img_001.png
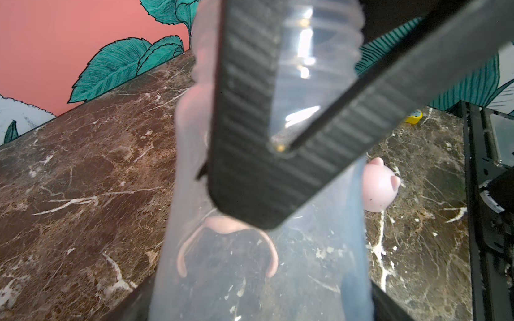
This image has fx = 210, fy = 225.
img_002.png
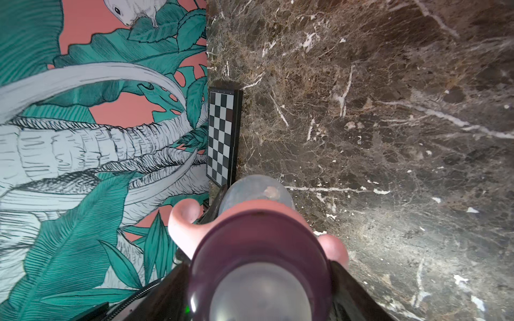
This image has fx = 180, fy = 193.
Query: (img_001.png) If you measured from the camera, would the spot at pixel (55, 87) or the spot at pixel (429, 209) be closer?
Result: The spot at pixel (429, 209)
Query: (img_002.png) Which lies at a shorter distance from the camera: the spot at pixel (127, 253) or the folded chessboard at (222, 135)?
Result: The folded chessboard at (222, 135)
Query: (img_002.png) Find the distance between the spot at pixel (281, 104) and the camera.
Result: 38.0cm
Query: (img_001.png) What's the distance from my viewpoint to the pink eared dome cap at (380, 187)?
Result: 30.7cm
